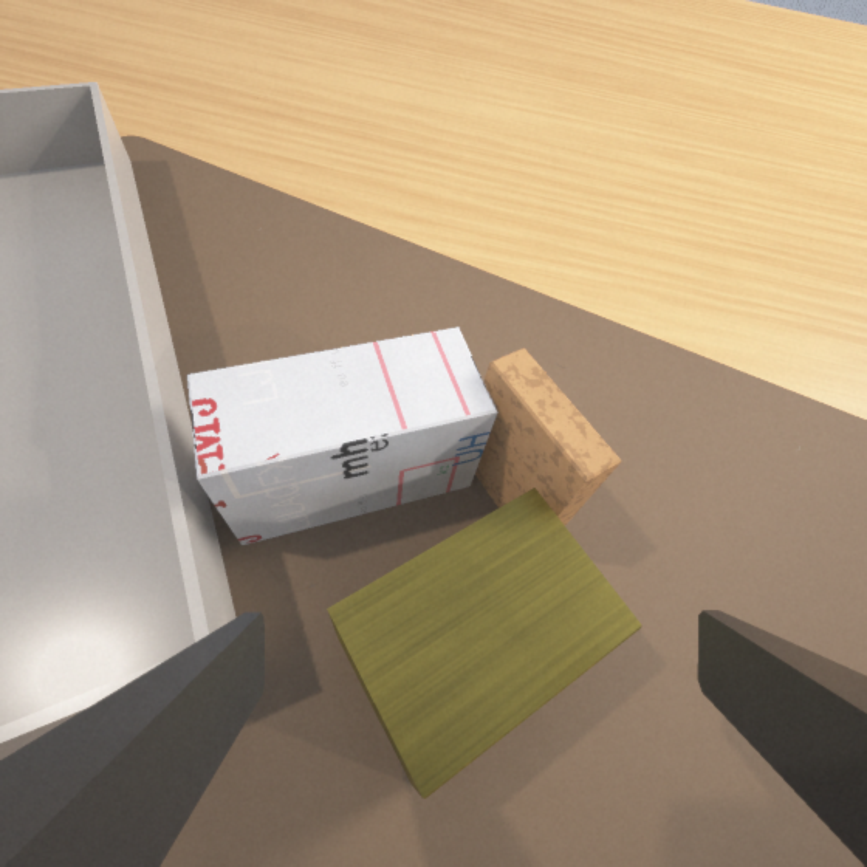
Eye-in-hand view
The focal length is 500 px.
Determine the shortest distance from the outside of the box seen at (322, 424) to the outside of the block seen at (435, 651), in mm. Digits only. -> 24
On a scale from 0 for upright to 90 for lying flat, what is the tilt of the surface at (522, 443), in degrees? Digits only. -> 0
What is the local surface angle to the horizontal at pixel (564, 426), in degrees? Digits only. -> 0
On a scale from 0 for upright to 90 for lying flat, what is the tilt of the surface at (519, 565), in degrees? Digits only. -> 90
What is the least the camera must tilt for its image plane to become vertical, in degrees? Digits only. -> 58
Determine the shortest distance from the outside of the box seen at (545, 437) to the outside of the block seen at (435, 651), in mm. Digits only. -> 4
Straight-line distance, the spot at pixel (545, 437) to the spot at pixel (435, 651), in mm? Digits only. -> 67
